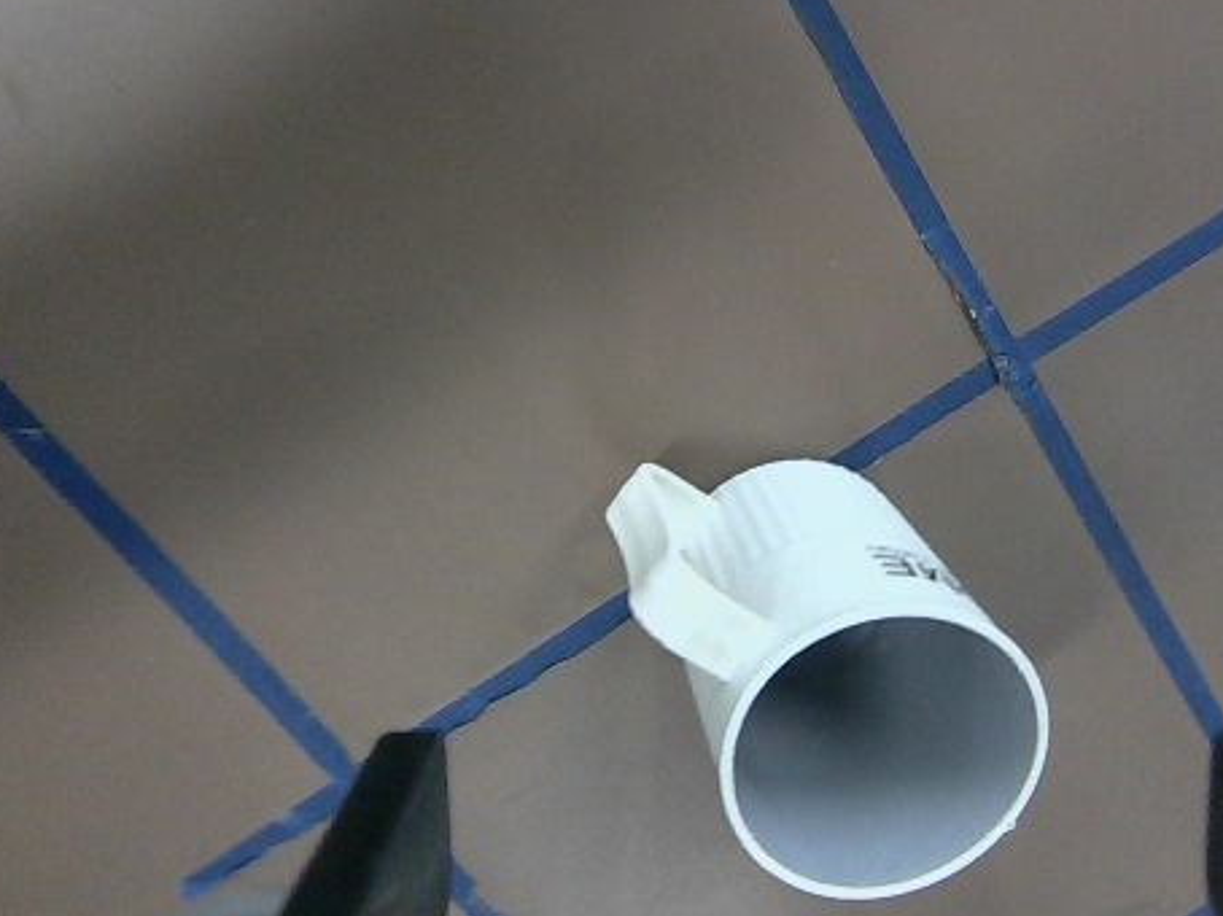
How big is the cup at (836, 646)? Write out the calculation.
Physical size: about 12.6 cm
Endpoints: (755, 470), (942, 876)
Size in the image = sqrt((942 - 755)^2 + (876 - 470)^2) = 447 px
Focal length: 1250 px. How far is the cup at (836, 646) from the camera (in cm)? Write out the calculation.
Distance from the camera = focal length * physical size / size in the image = 1250 * 12.6 / 447 = 35.2 cm
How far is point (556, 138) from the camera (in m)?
0.36
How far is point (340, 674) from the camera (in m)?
0.39
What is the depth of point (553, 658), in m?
0.41
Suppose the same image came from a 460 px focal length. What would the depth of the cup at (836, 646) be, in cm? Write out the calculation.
Distance from the camera = focal length * physical size / size in the image = 460 * 12.6 / 447 = 13.0 cm
